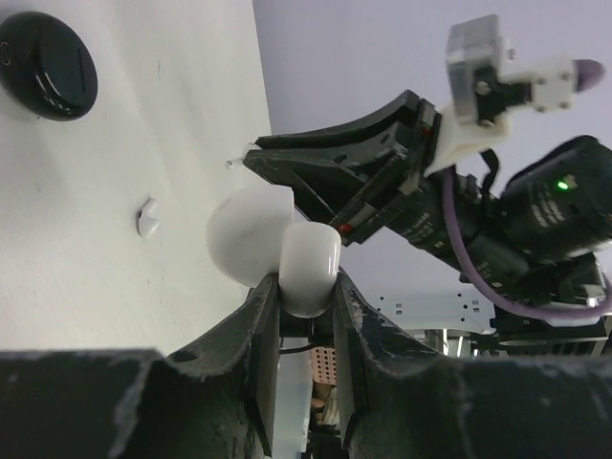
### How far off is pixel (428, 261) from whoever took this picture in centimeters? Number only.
83.8

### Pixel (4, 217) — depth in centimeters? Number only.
16.7

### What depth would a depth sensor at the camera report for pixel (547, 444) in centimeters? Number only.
3.0

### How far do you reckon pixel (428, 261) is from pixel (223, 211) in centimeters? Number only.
76.6

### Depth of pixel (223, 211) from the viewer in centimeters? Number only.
13.6

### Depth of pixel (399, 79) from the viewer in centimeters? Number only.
68.6

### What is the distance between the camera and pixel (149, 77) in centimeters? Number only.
28.9

